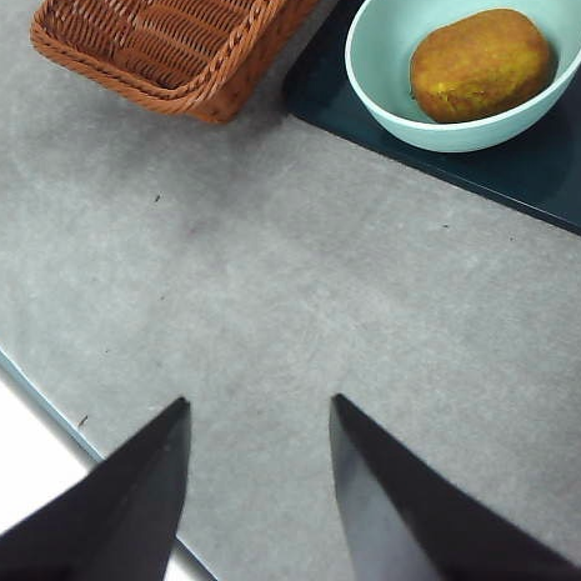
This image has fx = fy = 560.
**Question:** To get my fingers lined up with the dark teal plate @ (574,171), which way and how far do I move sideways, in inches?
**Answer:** 6.5 to the right

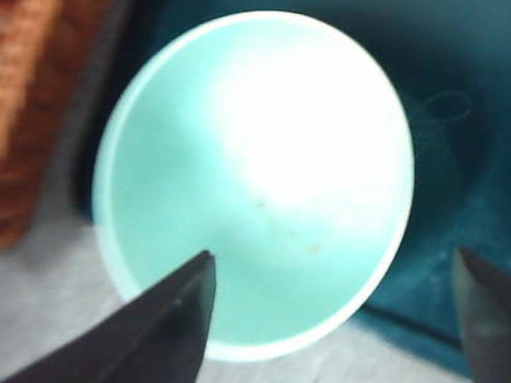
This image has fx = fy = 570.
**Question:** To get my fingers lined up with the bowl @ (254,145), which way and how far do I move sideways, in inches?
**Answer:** 1.4 to the left

